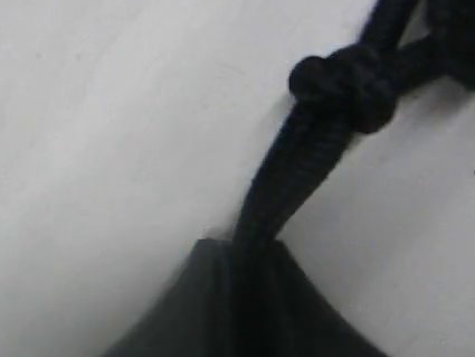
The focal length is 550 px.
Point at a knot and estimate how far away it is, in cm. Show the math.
Position in the image: (348, 82)
Edge pixels: (304, 59), (396, 106)
Span in the image = √((396 - 304)² + (106 - 59)²) = 103 px
Real span ≈ 2.2 cm
Distance from the camera = focal length · real span / span in the image = 550 · 2.2 / 103 = 11.7 cm
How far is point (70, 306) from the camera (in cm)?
13.6
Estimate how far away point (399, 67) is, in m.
0.119
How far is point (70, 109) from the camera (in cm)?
13.8
